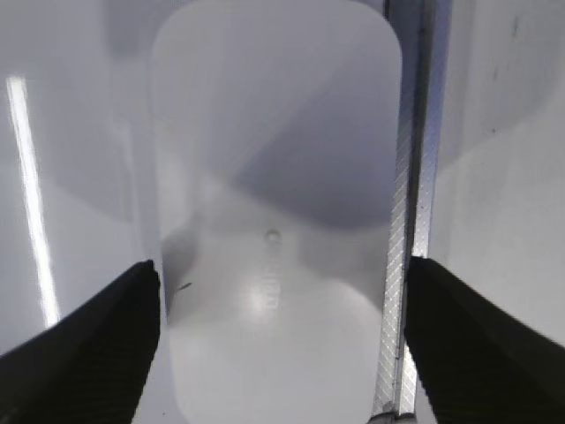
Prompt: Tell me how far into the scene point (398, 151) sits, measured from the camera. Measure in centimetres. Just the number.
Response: 13.5

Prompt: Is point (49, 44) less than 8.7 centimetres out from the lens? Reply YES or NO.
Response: NO

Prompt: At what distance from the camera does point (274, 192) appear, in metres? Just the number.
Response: 0.109

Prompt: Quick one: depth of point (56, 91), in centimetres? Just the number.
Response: 13.6

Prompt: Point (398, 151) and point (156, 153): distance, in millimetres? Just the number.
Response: 72

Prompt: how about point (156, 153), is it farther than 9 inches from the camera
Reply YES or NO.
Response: NO

